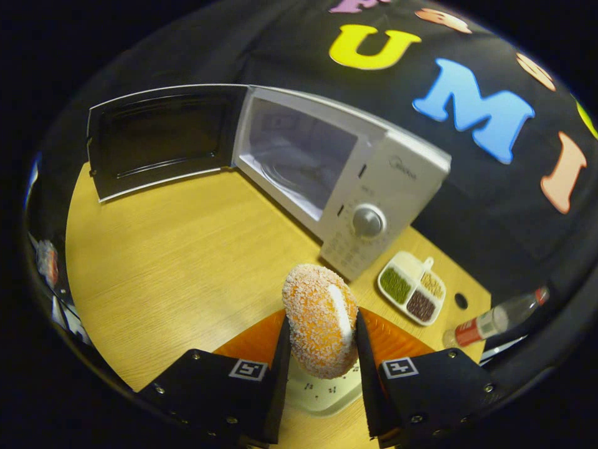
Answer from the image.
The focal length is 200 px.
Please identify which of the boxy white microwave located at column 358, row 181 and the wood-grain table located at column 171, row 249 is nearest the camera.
It looks like the boxy white microwave is nearer.
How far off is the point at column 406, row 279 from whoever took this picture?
It's roughly 33.9 centimetres from the lens.
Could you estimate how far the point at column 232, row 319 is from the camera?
Around 22.5 centimetres.
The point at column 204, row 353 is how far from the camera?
6.9 centimetres or so.
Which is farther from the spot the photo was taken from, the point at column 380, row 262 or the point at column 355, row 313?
The point at column 380, row 262, by depth.
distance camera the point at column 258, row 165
Maybe 42.7 centimetres.
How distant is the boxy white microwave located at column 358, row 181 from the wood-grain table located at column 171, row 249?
It's about 30.1 centimetres.
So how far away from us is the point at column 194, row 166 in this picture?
37.8 centimetres, roughly.
